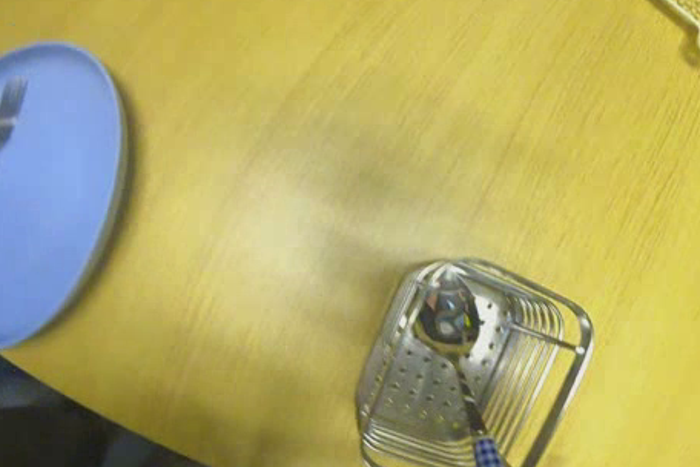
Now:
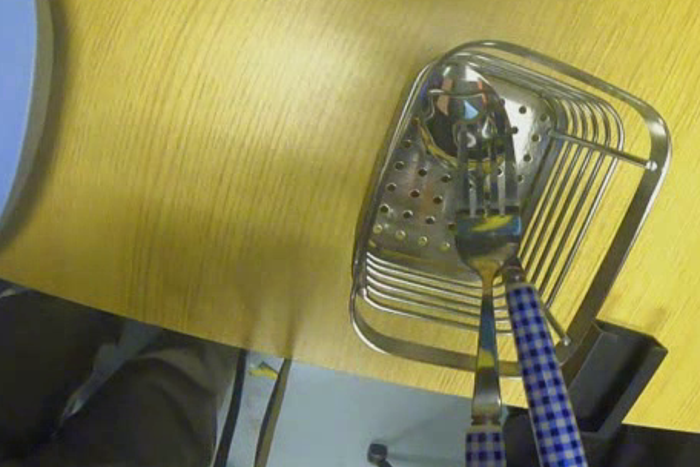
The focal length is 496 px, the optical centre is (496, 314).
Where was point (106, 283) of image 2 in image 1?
[126, 400]
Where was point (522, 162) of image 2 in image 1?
[487, 348]
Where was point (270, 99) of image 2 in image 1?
[294, 275]
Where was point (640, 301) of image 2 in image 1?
[583, 464]
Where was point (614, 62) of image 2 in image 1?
[563, 265]
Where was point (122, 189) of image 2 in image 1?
[156, 323]
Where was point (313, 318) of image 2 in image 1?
[306, 462]
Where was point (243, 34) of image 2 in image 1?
[278, 214]
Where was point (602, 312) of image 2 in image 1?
out of view
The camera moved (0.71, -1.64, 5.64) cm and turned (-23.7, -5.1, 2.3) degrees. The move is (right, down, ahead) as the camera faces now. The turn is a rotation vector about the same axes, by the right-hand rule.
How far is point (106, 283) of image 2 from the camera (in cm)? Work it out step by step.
In image 1: (126, 400)
Lens distortion: too large to triangulate
Estimated depth: about 21.0 cm
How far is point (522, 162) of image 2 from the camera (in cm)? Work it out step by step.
In image 1: (487, 348)
Lens distortion: too large to triangulate
Estimated depth: about 22.7 cm
